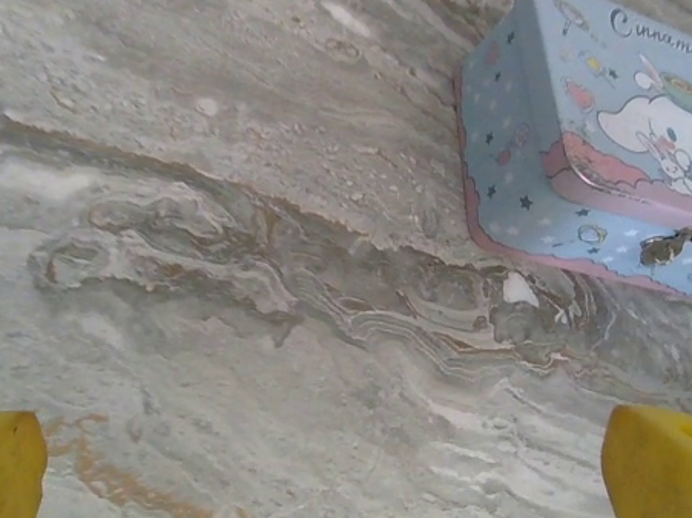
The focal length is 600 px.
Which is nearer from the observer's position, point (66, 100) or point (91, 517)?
point (91, 517)

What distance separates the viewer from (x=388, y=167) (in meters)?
0.309

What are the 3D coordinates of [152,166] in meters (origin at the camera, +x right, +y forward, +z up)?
(-0.083, 0.252, 0.040)

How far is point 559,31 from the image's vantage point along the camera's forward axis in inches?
11.35

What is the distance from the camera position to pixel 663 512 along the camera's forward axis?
3.28 inches

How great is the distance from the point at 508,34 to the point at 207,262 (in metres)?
0.193

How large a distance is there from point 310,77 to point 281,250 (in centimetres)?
10.4

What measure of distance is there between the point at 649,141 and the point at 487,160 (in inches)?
2.91

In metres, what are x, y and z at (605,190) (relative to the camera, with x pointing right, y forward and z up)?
(0.109, 0.256, 0.029)

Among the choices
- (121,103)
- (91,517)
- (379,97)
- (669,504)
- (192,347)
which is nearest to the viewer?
(669,504)

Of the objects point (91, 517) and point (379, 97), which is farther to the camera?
point (379, 97)

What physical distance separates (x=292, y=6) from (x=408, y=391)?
0.215 metres

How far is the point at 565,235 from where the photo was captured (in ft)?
0.975

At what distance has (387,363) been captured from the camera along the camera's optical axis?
0.264 meters

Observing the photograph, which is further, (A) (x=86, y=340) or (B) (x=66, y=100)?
(B) (x=66, y=100)

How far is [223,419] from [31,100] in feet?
0.500

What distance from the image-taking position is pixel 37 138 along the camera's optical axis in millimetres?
234

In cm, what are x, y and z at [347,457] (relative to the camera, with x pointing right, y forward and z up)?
(0.0, 24.0, -7.7)

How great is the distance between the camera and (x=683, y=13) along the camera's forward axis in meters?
0.528

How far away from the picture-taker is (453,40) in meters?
0.374

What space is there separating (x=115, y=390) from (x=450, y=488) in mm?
139

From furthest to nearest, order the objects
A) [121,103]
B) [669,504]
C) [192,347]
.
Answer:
[121,103], [192,347], [669,504]

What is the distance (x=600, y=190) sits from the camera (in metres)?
0.256
